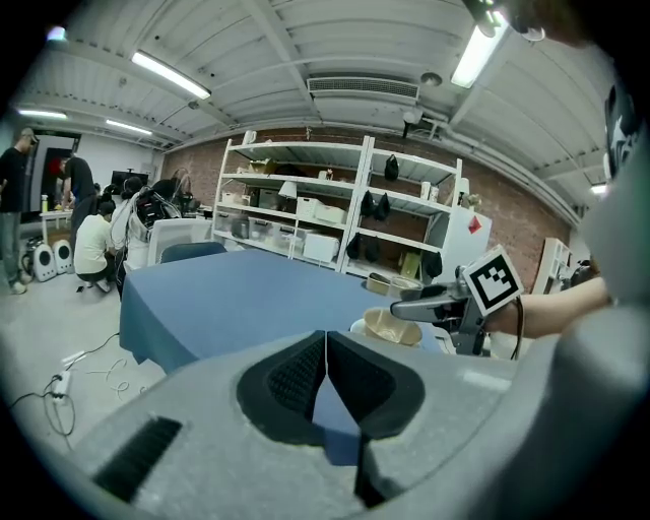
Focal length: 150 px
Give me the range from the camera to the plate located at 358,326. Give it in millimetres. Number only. 304
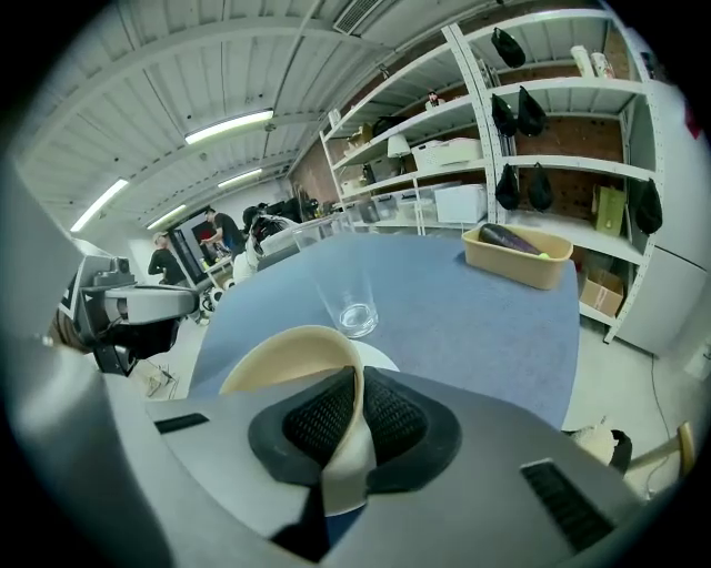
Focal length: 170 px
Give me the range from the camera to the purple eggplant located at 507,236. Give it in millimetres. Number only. 208
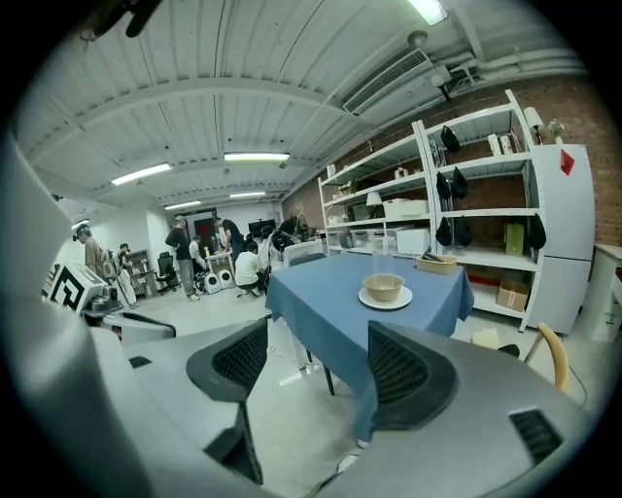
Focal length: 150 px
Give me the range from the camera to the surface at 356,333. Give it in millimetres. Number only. 282
